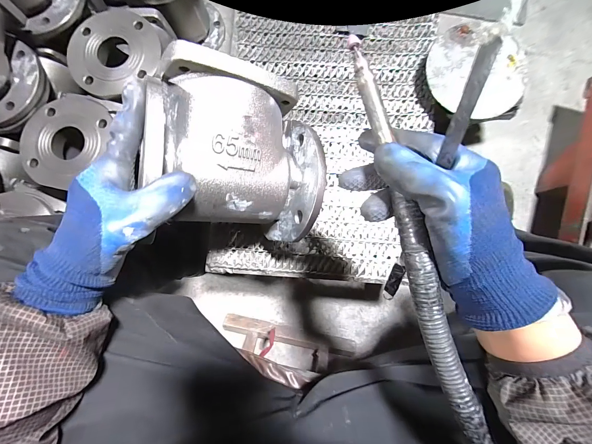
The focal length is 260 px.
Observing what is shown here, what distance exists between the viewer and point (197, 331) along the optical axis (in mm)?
353

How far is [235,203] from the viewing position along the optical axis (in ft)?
1.002

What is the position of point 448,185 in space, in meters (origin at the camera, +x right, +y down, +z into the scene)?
(0.098, -0.023, 0.169)

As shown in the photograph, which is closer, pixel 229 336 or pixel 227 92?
pixel 227 92

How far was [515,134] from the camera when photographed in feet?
2.261

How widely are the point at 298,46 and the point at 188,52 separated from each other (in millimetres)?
330

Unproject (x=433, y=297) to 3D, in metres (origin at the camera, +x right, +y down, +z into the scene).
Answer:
(0.102, 0.056, 0.194)

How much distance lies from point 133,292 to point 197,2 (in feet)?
2.097

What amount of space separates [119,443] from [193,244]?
1.179ft

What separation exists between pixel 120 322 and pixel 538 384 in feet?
1.186

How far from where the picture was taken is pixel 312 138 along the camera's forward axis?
331mm

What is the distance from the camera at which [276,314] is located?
2.147 ft

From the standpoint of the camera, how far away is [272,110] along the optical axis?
1.002 ft

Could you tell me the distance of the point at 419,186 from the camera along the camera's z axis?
0.586 ft

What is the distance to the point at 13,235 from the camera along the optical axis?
243mm

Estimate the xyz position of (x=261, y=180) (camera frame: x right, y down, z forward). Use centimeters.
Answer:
(-4.1, -4.9, 30.9)

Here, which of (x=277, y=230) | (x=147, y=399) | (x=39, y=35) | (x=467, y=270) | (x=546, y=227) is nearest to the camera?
(x=467, y=270)

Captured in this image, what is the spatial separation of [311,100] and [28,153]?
540 millimetres

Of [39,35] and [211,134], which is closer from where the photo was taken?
[211,134]

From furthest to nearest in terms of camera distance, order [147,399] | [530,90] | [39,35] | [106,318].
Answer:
[530,90] → [39,35] → [147,399] → [106,318]

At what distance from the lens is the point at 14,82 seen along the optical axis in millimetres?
481

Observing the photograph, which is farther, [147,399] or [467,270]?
[147,399]

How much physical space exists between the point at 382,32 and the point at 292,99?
12.88 inches
